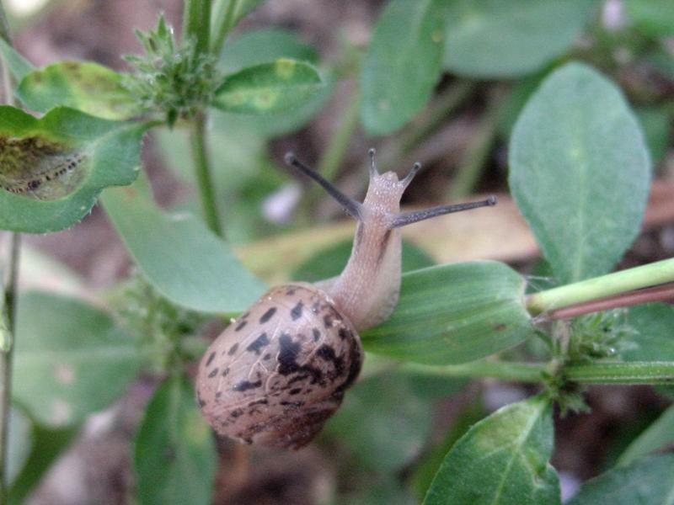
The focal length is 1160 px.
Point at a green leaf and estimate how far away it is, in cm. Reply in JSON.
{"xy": [580, 171], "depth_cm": 9.2}
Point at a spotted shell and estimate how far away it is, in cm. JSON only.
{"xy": [279, 369], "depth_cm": 8.0}
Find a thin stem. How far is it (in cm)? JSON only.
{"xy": [482, 369], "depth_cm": 8.9}
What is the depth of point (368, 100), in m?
0.107
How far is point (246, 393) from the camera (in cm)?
8.0
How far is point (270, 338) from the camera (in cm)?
8.0
